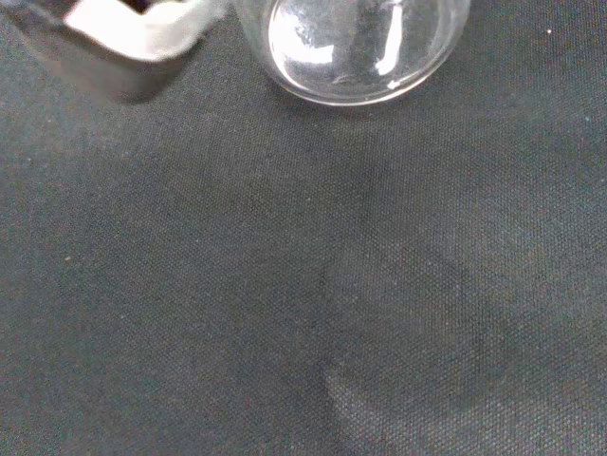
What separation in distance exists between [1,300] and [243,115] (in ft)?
0.271

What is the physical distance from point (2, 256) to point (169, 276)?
5.0 cm

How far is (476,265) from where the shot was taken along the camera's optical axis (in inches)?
5.61

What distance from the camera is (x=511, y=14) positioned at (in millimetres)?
167

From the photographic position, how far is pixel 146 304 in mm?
149

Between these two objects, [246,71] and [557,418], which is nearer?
[557,418]

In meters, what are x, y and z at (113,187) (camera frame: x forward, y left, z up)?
(0.163, 0.054, 0.012)

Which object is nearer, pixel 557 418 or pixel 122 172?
pixel 557 418

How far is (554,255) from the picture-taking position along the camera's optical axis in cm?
14.1

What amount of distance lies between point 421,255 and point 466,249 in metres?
0.011

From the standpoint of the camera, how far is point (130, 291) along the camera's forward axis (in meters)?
0.151

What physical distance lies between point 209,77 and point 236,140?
24mm

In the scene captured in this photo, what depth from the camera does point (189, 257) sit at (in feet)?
0.497

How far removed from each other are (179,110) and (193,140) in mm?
12

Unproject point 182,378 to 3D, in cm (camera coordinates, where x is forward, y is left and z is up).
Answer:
(14.0, 3.0, -3.6)

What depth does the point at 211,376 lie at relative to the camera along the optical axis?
0.139 m

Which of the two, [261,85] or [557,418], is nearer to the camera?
[557,418]

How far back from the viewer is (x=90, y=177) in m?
0.165

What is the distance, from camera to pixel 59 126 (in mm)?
174

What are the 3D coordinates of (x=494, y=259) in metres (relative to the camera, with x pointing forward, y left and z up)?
(0.143, -0.046, -0.008)

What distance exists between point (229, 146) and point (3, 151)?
0.069m
